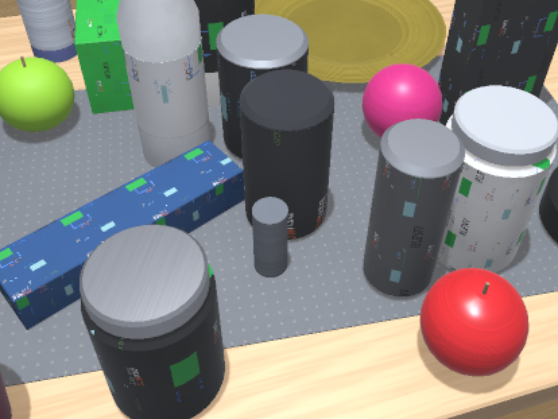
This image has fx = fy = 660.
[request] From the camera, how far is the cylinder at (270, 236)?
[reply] ~46.6 cm
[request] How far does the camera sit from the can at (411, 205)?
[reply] ~41.0 cm
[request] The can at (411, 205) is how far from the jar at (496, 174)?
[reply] ~6.1 cm
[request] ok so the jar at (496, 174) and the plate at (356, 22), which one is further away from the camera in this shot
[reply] the plate
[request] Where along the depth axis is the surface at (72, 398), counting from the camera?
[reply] ~44.3 cm
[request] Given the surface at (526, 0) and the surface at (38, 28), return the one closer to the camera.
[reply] the surface at (526, 0)
